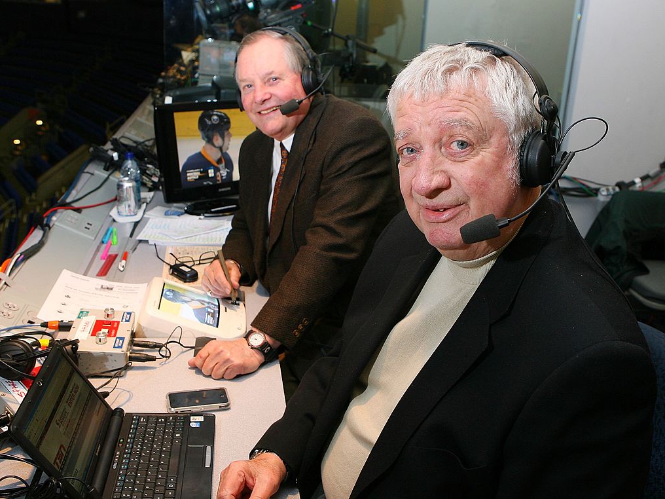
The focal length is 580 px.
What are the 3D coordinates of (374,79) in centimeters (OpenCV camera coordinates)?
(25, -99, 340)

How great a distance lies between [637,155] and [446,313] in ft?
8.18

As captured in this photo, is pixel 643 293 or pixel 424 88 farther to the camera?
pixel 643 293

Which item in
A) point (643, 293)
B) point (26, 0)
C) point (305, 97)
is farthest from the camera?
point (26, 0)

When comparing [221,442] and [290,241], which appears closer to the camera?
[221,442]

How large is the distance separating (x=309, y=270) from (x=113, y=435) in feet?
2.24

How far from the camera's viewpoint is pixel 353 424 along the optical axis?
3.66 ft

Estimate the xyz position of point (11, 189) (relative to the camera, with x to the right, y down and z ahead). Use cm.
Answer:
(-189, -35, 342)

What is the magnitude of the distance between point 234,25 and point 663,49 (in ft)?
7.16

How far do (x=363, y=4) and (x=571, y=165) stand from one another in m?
1.47

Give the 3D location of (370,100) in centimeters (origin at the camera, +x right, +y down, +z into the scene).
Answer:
(23, -88, 342)

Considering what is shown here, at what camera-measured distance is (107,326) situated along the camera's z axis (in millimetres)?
1369

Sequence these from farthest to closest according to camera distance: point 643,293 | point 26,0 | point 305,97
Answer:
1. point 26,0
2. point 643,293
3. point 305,97

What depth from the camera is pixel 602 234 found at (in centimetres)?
256

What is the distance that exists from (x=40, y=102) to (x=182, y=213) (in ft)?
9.05

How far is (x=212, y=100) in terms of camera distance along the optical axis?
7.60ft

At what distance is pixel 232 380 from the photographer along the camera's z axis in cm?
135

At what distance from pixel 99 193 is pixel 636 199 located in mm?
2315

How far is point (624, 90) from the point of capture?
2924 millimetres

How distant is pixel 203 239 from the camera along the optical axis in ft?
6.92

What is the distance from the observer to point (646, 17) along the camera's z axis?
2.80 meters

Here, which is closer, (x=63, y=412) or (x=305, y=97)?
(x=63, y=412)

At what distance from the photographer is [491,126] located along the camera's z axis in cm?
89
